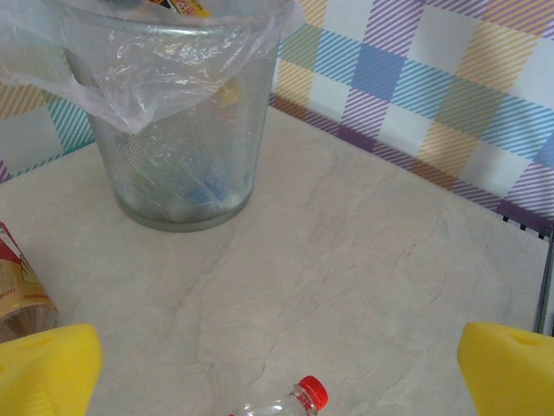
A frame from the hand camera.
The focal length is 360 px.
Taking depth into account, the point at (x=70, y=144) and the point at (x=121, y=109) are 36.3 centimetres apart.
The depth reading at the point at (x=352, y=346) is 40.6 centimetres.
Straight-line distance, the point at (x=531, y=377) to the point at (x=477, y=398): 2.3 centimetres.
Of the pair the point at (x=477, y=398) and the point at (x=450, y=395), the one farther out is the point at (x=450, y=395).
